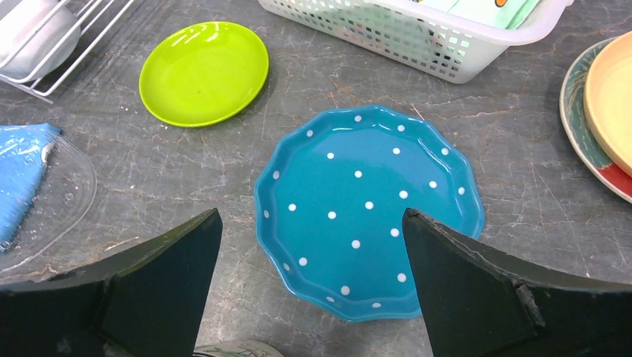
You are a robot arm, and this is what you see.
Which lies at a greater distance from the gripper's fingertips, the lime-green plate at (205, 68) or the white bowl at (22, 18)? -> the white bowl
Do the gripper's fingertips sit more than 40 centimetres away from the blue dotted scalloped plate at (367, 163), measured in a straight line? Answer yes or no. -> no
